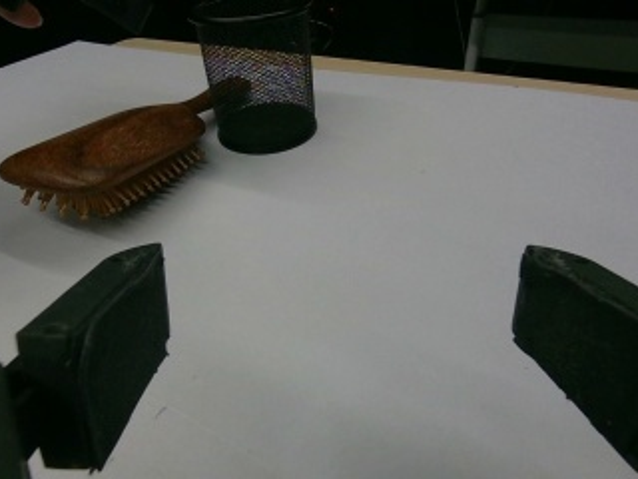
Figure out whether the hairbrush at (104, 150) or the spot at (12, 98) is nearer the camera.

hairbrush at (104, 150)

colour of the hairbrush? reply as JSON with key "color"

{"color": "brown"}

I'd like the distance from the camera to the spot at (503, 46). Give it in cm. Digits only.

152.7

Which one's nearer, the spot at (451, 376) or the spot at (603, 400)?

spot at (603, 400)

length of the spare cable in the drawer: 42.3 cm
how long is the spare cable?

42.3 cm

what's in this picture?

A wooden hairbrush and a black mesh cup sit on a white tabletop, with two dark gripper fingers in the foreground.

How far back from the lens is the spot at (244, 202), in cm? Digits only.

28.6

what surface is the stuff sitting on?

a white tabletop

